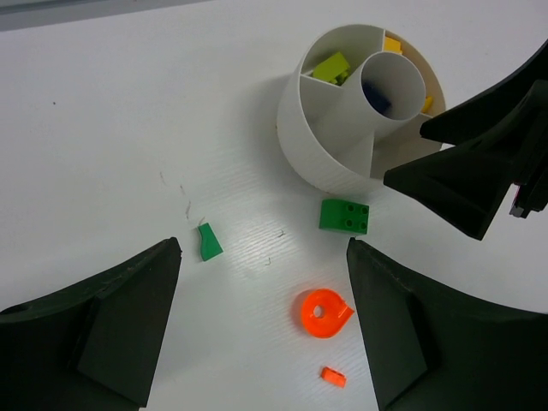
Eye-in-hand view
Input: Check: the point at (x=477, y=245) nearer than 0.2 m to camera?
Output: no
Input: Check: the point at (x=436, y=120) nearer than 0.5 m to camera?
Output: yes
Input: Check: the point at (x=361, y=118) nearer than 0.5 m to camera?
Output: yes
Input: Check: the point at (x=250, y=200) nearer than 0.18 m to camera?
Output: no
